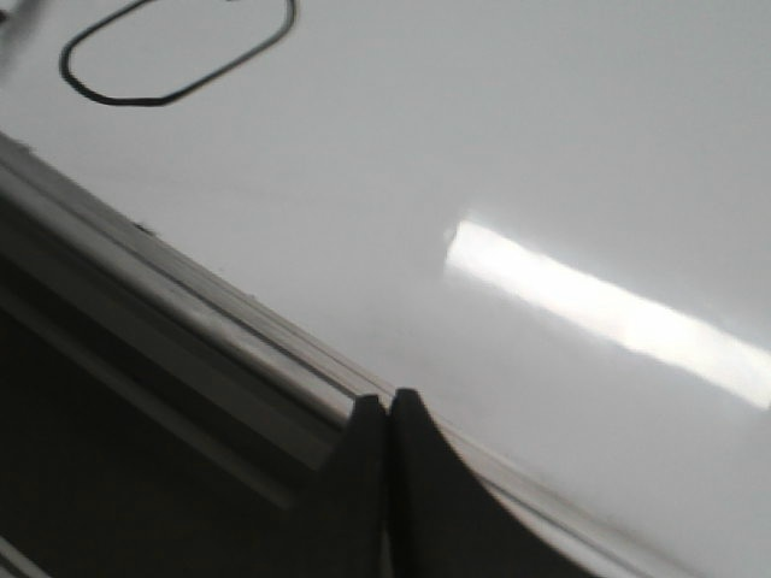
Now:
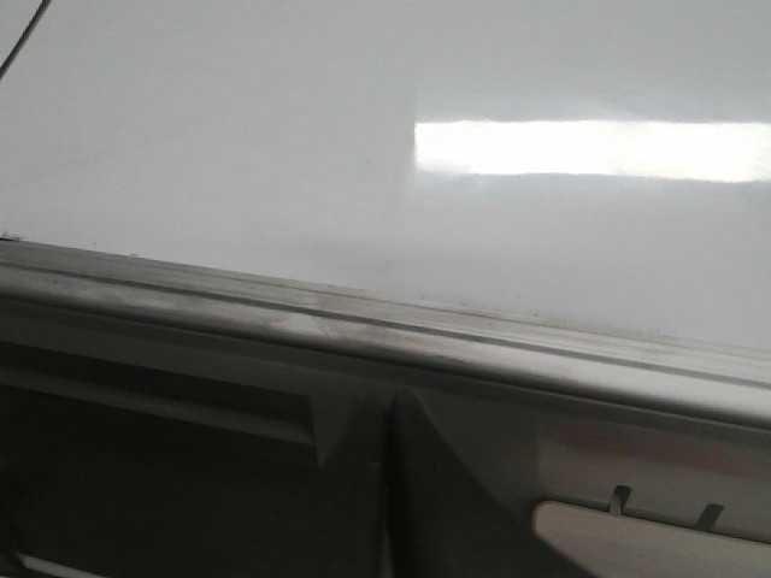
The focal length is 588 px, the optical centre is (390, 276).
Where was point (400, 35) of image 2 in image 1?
[570, 207]
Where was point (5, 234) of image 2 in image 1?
[142, 222]
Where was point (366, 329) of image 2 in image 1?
hidden
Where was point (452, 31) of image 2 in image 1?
[619, 225]
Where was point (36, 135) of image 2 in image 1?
[208, 148]
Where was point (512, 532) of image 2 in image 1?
on the gripper
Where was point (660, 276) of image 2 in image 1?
[738, 541]
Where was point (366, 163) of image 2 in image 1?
[498, 307]
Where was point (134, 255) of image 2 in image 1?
[252, 296]
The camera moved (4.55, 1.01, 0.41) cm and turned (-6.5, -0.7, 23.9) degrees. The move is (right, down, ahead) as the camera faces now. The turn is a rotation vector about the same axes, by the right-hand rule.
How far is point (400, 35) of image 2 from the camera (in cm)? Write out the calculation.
Match in image 1: (570, 207)
Lens distortion: small
Without the rotation = (570, 207) rotated by (6.5, 0.7, -23.9) degrees = (524, 68)
Disparity in x = 524 − 400 = 124 px
Pixels from centre = 524 − 390 = 134 px
Depth = (focal length × move right − pixels from centre × move ahead) / disparity = (588 × 4.55 − 134 × 0.41) / 124 = (2675.4 − 54.94) / 124 = 2620.46 / 124 = 21.1 cm
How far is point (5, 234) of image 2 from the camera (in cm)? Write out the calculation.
Match in image 1: (142, 222)
Lens distortion: small
Without the rotation = (142, 222) rotated by (6.5, 0.7, -23.9) degrees = (134, 261)
Disparity in x = 134 − 5 = 129 px
Pixels from centre = 134 − 390 = -256 px
Depth = (focal length × move right − pixels from centre × move ahead) / disparity = (588 × 4.55 − (-256) × 0.41) / 129 = (2675.4 − (-104.96)) / 129 = 2780.36 / 129 = 21.6 cm
